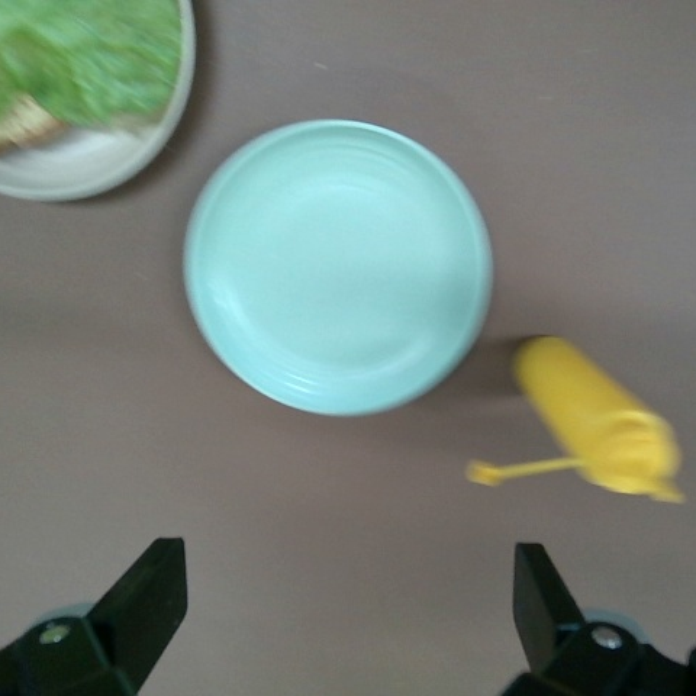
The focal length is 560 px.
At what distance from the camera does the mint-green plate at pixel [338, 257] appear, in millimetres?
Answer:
I'd estimate 392 mm.
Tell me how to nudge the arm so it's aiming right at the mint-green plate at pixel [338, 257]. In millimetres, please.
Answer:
Shift it 24 mm to the left and 98 mm up.
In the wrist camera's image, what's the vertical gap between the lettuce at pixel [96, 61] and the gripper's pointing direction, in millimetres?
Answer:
You need 206 mm up.
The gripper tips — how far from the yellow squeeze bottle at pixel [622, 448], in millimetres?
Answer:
I estimate 178 mm.
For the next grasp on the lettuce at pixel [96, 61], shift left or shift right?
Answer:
Going by the photo, left.
